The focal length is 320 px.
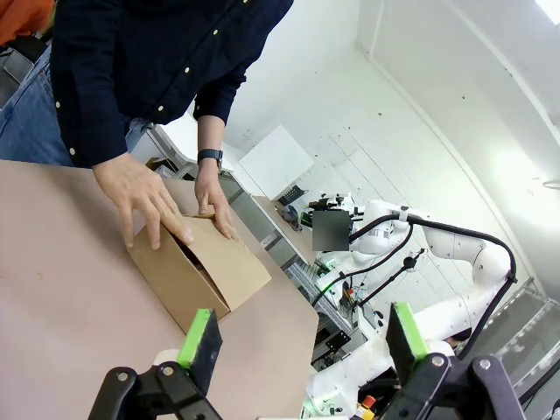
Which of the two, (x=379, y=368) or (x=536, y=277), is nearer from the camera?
(x=379, y=368)

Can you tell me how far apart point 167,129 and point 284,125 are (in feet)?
7.852

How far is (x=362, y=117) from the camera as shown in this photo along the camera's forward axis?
3214 millimetres

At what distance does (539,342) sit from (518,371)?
14.93 inches

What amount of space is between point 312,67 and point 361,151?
102.5 cm

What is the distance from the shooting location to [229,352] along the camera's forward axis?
1.625 feet

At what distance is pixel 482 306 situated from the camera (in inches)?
27.25

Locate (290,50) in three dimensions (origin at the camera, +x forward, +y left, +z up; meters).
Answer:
(2.554, -0.090, 1.460)

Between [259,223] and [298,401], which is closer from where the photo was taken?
[298,401]

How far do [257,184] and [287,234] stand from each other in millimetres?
545

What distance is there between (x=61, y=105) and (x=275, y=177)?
6.704 ft

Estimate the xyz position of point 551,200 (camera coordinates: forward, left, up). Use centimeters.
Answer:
(190.6, -221.4, 11.5)

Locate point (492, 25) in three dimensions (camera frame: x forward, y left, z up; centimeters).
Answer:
(132.7, -124.9, 111.7)

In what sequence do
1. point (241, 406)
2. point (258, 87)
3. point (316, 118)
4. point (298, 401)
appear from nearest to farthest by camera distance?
1. point (241, 406)
2. point (298, 401)
3. point (258, 87)
4. point (316, 118)

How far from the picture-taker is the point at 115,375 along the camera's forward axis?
0.089 metres

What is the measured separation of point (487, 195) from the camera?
9.967 feet

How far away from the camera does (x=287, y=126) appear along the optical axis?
3.353 metres

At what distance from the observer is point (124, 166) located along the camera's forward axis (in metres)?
0.417

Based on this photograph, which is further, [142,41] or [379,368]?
[379,368]

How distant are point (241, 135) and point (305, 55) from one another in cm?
115.3

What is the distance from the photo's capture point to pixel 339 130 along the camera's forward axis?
3263mm

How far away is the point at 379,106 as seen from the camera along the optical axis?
3178 mm

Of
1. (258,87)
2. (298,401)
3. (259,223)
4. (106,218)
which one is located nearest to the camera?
(106,218)
